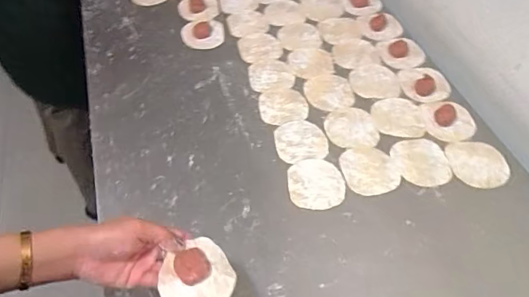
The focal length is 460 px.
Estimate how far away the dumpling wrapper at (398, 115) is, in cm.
73.5
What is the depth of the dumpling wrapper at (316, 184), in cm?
65.1
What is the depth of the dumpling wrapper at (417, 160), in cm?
67.3
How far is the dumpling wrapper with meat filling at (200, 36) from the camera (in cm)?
88.9
